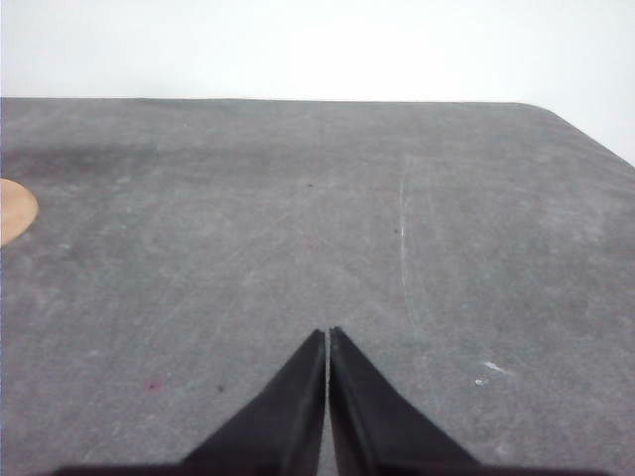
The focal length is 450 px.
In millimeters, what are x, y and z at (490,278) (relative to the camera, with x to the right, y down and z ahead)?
(122, 31, 334)

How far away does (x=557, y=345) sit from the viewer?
0.919 feet

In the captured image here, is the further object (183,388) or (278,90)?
(278,90)

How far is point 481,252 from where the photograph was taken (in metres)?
0.361

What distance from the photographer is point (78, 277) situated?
320mm

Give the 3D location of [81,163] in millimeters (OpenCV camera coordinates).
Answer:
(-257, -78, 475)

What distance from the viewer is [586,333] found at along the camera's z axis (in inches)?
11.40

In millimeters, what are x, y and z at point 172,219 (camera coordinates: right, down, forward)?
(-133, -15, 387)

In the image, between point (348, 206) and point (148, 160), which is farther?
point (148, 160)

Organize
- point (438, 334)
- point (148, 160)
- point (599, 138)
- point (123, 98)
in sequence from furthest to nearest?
point (599, 138) → point (123, 98) → point (148, 160) → point (438, 334)

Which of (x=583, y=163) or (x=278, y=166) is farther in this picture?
(x=583, y=163)

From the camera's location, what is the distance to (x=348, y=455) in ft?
0.277

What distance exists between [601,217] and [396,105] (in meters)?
0.353

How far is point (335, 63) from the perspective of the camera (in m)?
0.659

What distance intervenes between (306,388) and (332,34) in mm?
632

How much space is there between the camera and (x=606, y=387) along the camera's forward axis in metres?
0.255

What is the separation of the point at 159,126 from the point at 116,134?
5.2 centimetres

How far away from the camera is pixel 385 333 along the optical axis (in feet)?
0.931

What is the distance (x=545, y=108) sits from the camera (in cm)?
70.4

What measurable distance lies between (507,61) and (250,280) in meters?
0.552

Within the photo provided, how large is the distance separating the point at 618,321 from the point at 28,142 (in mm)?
602

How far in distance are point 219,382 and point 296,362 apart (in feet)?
0.541

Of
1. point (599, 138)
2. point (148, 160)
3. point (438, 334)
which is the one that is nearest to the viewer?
point (438, 334)
